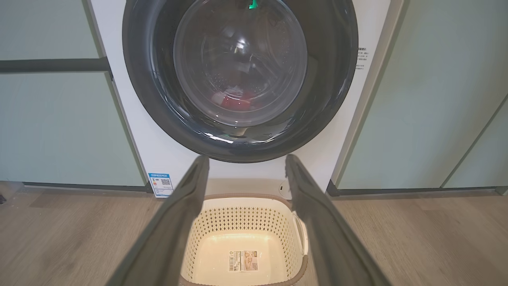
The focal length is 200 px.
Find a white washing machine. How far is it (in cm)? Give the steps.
Position in the image: (233, 68)
Edge pixels: (119, 98), (358, 98)
Apparent size = 358 − 119 = 239 px
Actual size ≈ 59.0 cm
Distance from the camera = focal length × actual size / apparent size = 200 × 59.0 / 239 = 49.4 cm
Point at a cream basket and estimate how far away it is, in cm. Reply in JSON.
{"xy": [242, 223], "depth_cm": 60.0}
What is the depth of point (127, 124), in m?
0.525
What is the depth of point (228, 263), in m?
0.532
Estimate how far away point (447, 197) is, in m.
0.776
